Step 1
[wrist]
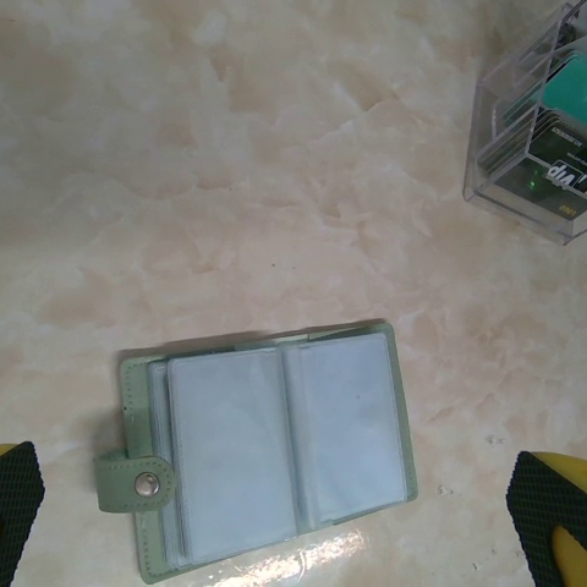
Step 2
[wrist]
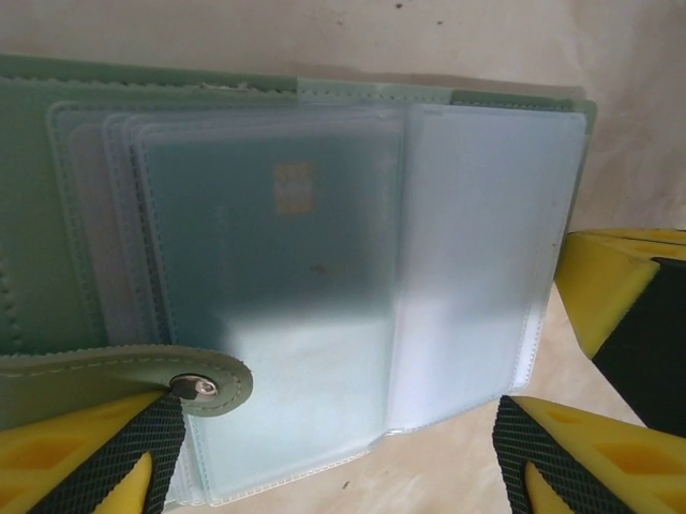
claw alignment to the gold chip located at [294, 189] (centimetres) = 1.0 to the left; 4.6 up
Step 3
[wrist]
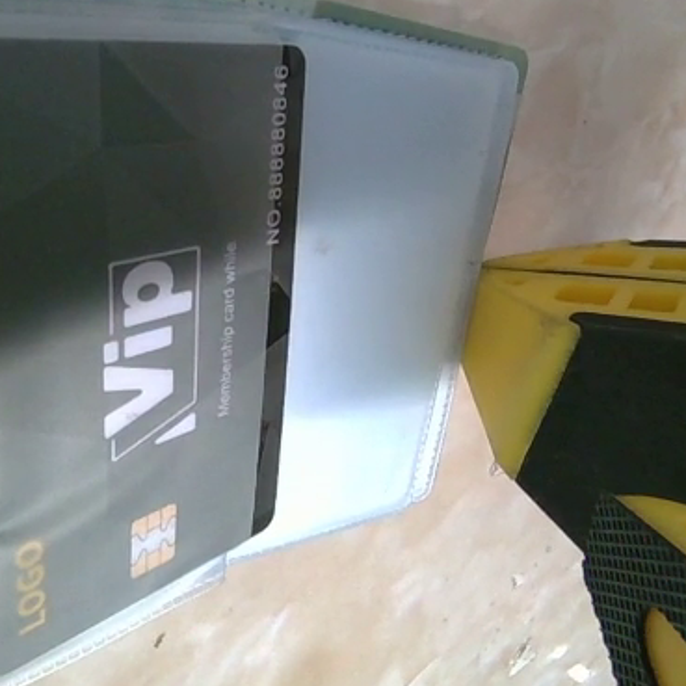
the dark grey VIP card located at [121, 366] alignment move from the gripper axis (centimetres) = 2.2 to the left; 1.4 up
